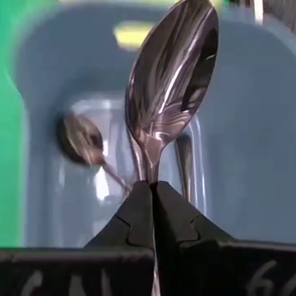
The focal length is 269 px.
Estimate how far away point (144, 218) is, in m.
0.07
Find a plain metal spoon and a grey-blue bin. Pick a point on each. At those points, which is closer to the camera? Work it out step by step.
Plain metal spoon: at (173, 74), depth ~ 10.2 cm
Grey-blue bin: at (264, 164), depth ~ 20.6 cm
Compare the depths: 10.2 < 20.6
Closer: plain metal spoon
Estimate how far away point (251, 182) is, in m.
0.22
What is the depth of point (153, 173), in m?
0.10
